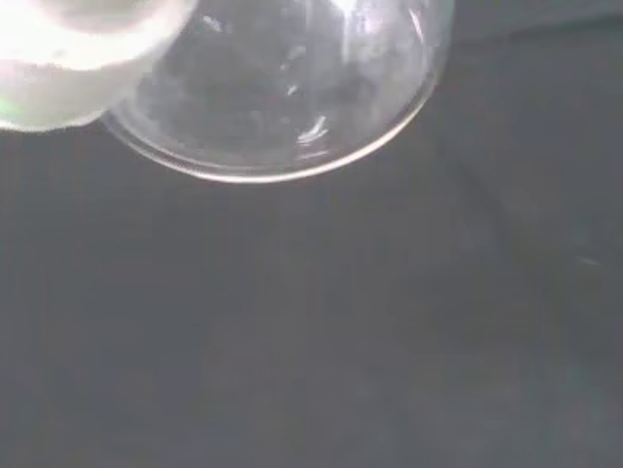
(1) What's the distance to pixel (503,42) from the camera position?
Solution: It's 45.0 centimetres away.
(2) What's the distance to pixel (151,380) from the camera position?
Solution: It's 29.3 centimetres away.
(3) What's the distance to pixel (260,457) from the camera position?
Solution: It's 27.0 centimetres away.
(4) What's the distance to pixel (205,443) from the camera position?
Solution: It's 27.5 centimetres away.
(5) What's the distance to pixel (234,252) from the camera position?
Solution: It's 33.9 centimetres away.
